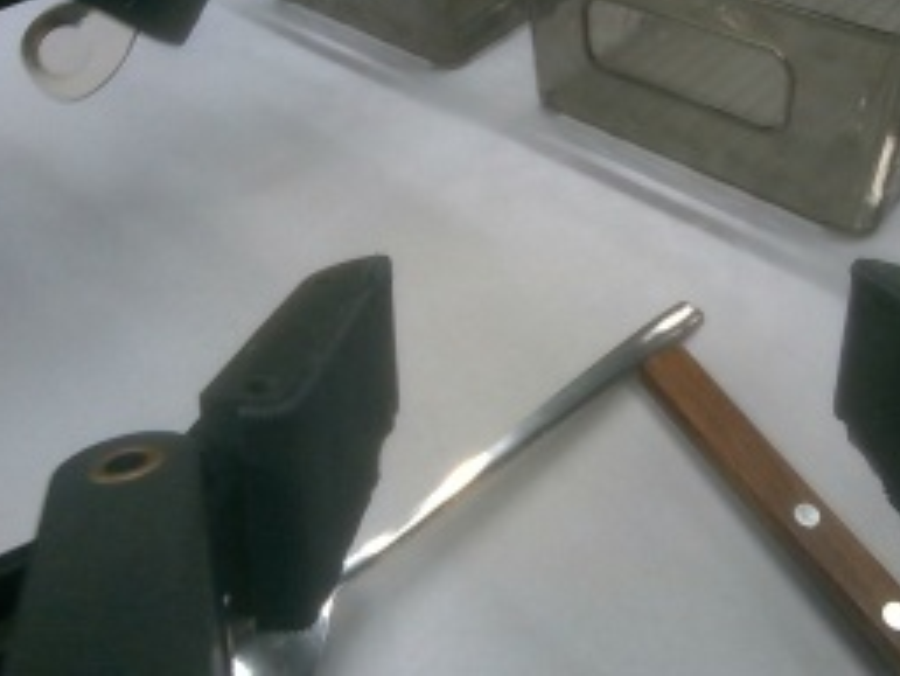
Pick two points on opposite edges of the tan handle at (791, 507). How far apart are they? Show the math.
Physical size ≈ 1.4 cm
Edge pixels: (769, 527), (810, 490)
Size in pixels = √((810 − 769)² + (527 − 490)²) = 55 px
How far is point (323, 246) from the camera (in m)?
0.278
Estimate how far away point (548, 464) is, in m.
0.208
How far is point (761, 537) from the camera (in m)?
0.189
